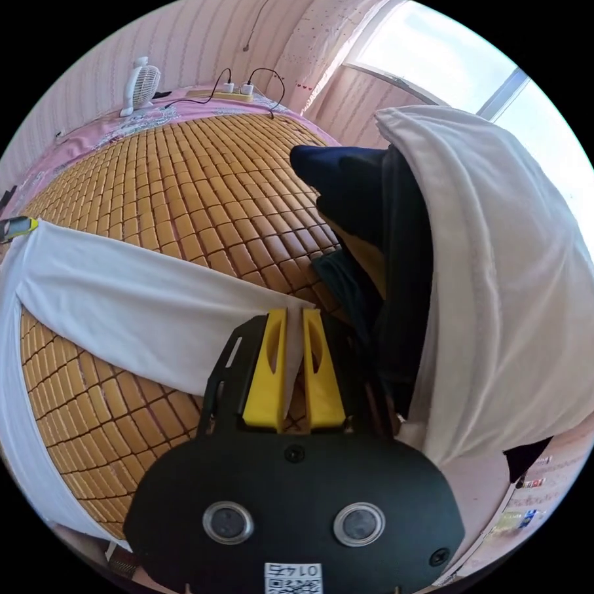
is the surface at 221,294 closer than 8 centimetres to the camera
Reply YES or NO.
NO.
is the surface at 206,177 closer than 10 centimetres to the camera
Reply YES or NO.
NO.
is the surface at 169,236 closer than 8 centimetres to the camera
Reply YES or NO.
NO.
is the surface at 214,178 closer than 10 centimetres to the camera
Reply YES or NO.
NO.
